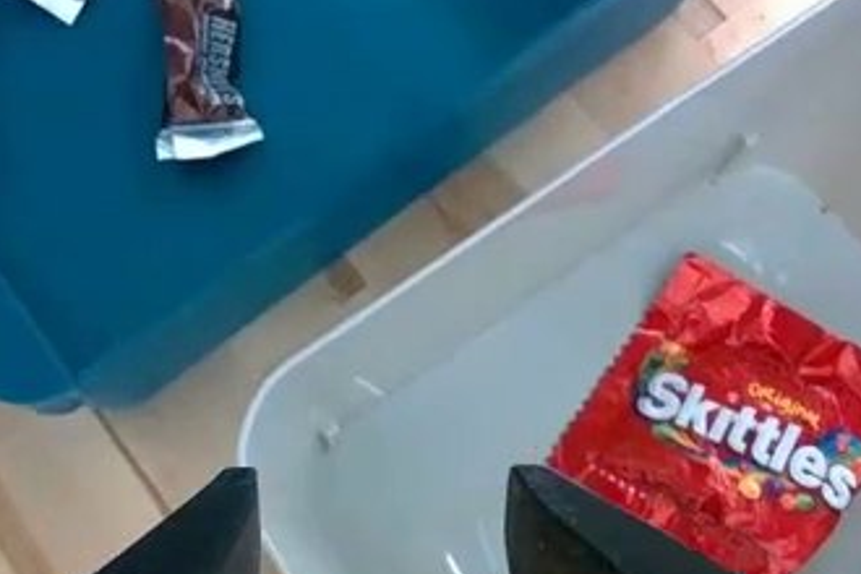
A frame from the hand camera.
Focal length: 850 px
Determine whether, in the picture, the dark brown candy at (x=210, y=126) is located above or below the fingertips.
Above
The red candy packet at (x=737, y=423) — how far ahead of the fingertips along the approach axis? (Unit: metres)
0.108m
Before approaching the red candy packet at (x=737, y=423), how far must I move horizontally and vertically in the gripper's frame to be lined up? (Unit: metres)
0.098m to the right / 0.036m down
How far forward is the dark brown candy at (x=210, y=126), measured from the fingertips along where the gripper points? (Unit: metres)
0.163m
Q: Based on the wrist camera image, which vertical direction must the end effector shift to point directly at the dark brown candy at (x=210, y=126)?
Up
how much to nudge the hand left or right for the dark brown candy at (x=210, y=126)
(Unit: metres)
0.045m to the left
